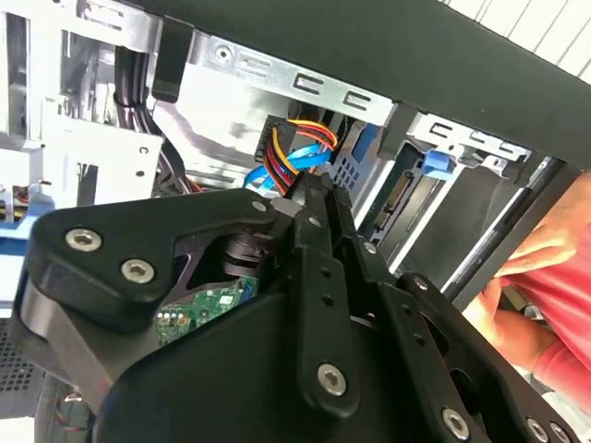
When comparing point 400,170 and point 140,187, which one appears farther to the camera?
point 400,170

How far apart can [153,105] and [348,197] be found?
0.655 feet

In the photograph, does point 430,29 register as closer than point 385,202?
Yes

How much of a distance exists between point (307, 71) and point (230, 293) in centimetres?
32.2

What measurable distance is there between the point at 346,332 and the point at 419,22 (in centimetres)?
11.6

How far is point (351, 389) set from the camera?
6.3cm

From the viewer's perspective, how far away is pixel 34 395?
234mm

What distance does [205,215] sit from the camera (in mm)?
96

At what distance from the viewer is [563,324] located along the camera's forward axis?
0.63 meters

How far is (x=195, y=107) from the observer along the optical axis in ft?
0.98

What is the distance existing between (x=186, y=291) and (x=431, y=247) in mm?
223

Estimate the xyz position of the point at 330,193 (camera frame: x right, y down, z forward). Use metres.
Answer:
(0.016, -0.011, 0.157)

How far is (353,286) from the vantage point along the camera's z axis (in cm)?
11.2

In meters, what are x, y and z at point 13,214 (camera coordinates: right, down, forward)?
(-0.105, -0.002, 0.136)

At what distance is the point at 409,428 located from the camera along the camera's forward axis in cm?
6.7

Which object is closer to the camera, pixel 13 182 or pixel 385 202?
pixel 13 182

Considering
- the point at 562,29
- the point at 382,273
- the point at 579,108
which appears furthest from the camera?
the point at 562,29

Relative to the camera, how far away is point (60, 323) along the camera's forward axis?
6.6cm

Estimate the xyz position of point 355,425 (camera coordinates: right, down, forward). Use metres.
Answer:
(0.011, 0.036, 0.064)

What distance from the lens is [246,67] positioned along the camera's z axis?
0.13 m

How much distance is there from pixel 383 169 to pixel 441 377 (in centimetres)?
14.0

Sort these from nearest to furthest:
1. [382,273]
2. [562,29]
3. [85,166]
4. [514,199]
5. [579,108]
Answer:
[382,273]
[85,166]
[579,108]
[514,199]
[562,29]

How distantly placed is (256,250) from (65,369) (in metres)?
0.06
